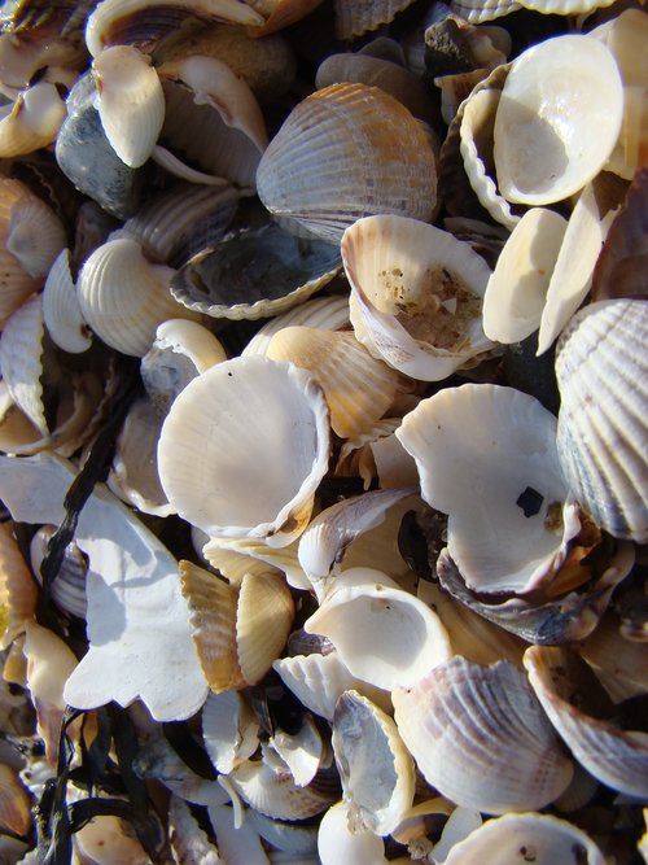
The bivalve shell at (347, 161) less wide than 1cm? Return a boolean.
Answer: False
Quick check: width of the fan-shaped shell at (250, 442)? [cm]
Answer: 3.0
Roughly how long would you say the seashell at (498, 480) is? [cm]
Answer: 3.3
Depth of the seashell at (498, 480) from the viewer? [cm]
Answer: 19.5
